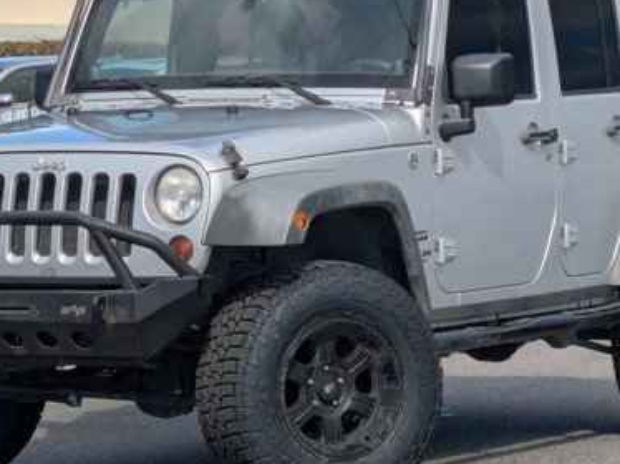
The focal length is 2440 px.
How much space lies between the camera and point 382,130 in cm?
917

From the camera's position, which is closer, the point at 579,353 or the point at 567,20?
the point at 567,20

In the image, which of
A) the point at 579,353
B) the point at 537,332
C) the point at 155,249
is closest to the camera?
the point at 155,249

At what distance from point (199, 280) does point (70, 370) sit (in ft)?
3.38

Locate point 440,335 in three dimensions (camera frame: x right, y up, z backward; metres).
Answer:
(0.51, -0.40, -9.51)

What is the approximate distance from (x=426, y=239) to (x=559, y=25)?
4.94 ft

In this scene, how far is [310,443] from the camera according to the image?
8563 mm

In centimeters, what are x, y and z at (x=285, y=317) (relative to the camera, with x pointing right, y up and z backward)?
(-8, -29, -842)

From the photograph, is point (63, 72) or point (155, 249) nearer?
point (155, 249)

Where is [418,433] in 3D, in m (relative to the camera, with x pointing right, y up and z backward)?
(0.39, -0.73, -8.81)

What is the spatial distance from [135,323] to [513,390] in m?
4.73

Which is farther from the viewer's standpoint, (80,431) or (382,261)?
(80,431)

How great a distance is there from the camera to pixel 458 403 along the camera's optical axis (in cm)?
1224

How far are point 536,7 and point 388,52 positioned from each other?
93cm

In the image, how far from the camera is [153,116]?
30.9 feet

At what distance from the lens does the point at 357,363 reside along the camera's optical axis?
344 inches

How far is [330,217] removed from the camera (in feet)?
29.7

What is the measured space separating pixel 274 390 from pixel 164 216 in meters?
0.72

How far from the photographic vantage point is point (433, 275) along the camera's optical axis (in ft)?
30.9

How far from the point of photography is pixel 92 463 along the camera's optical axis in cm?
1044

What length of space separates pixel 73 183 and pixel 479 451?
264 cm

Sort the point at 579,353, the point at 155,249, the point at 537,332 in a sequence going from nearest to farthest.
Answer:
the point at 155,249 → the point at 537,332 → the point at 579,353

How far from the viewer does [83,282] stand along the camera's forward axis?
855 cm
